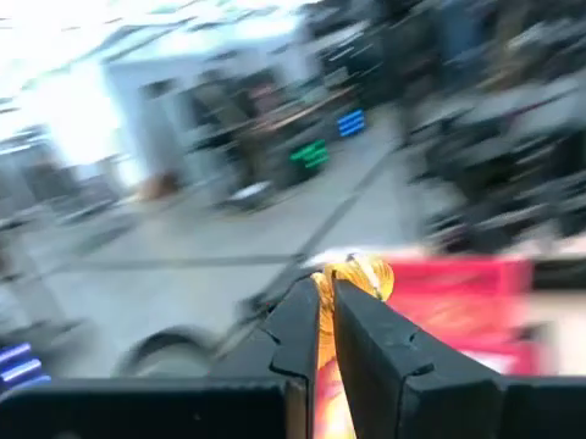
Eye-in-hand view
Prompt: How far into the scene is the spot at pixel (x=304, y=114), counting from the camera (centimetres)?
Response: 522.0 centimetres.

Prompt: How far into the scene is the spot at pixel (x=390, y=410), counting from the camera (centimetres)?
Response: 6.3 centimetres.

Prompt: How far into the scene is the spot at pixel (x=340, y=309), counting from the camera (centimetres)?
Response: 9.3 centimetres.

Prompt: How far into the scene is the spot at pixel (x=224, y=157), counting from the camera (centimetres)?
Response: 520.5 centimetres.

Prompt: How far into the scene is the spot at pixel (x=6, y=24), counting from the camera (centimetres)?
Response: 416.9 centimetres.

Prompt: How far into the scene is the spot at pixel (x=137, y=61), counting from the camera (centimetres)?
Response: 482.7 centimetres.

